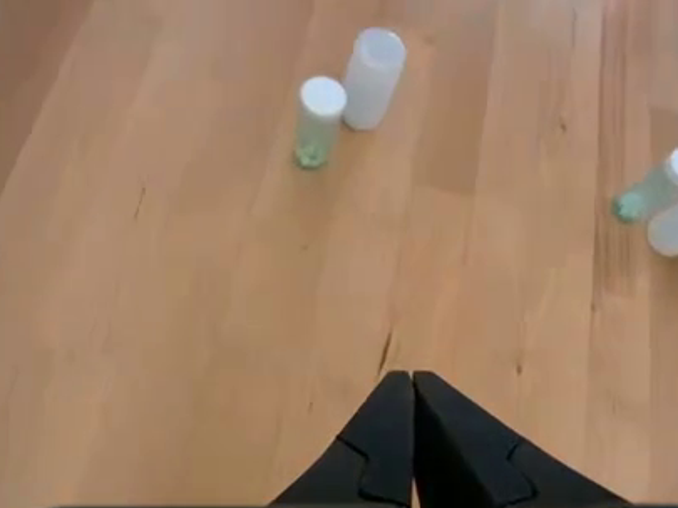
In which horizontal direction in the image must the small translucent bottle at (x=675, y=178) be moved to line up with the gripper? Answer: left
Is advancing the gripper 100mm too little to take its fingertips up to the small translucent bottle? Answer: Yes
